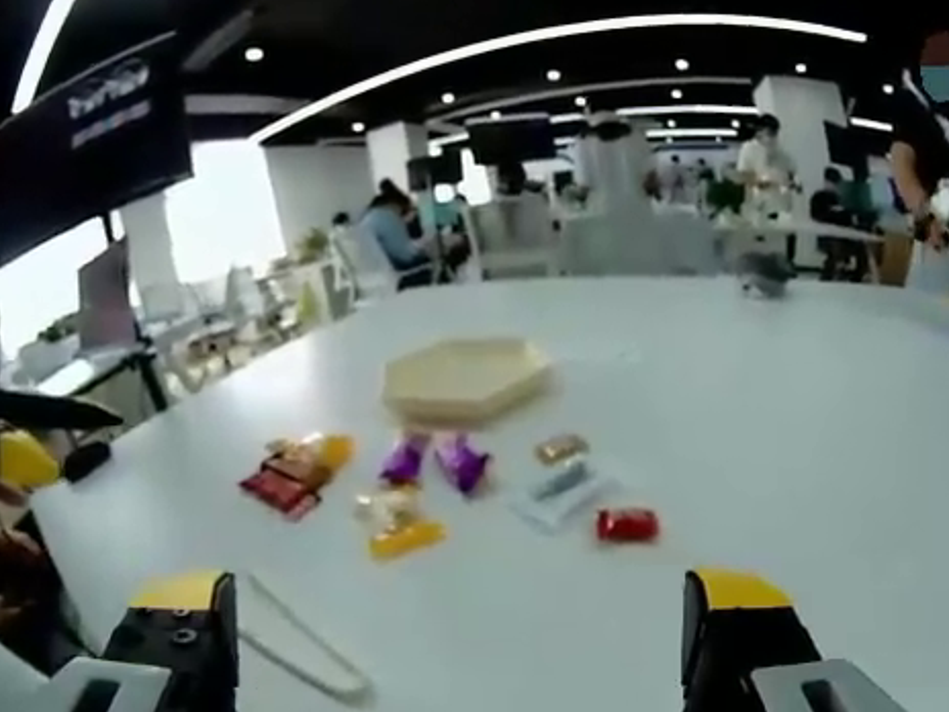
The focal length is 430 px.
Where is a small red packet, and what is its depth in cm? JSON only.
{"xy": [626, 526], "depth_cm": 25.9}
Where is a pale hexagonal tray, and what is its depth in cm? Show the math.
Pixel: (465, 377)
Endpoints: (385, 382), (547, 382)
Apparent size = 547 − 385 = 162 px
Physical size ≈ 19.9 cm
Distance from the camera = focal length × physical size / apparent size = 430 × 19.9 / 162 = 52.8 cm
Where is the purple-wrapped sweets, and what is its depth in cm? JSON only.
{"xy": [467, 469], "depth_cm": 34.2}
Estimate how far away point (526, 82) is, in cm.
484.3
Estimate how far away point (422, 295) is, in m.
1.195
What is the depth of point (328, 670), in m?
0.195
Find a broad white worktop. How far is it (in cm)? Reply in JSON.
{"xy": [821, 422], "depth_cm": 31.6}
